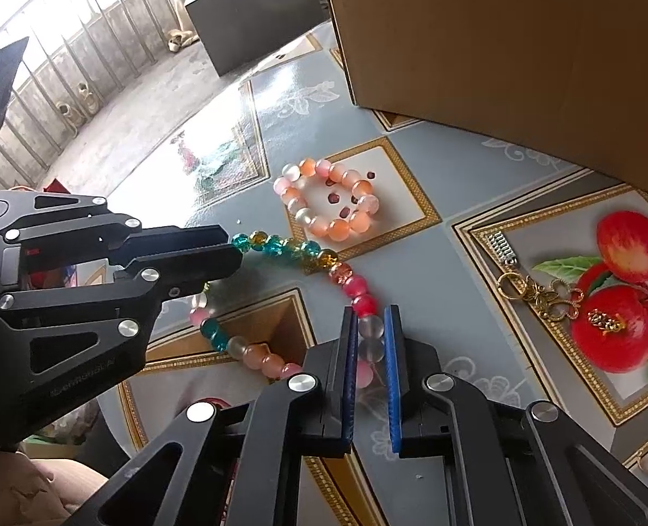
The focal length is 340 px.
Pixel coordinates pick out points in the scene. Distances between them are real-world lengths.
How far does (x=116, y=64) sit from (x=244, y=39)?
4.004ft

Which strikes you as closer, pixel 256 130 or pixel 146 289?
pixel 146 289

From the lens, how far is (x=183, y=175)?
0.792 ft

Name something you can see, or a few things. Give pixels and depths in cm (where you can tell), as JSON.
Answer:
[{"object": "ring clasp", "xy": [547, 296]}, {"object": "small silver-coloured coil", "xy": [500, 247], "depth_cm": 14.3}]

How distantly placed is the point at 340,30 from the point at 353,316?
6.56 inches

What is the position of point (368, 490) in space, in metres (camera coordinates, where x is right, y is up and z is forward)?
(0.014, -0.095, 0.115)

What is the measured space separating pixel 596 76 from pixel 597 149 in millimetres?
47

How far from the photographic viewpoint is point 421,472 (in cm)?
11.1

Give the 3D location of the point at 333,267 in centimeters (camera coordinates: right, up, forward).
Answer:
(0.4, -0.2, 16.1)

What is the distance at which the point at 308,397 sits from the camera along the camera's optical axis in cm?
8.1

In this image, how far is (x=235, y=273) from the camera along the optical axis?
0.182 meters

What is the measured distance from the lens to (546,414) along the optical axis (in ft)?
0.198

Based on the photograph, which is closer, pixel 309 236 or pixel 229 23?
pixel 309 236

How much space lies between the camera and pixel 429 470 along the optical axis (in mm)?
110

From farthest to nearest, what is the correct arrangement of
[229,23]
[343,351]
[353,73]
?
[229,23] > [353,73] > [343,351]

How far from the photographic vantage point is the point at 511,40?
0.115 metres

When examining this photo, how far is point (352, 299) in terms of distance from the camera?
14.9 centimetres

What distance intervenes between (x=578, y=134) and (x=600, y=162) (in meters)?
0.024
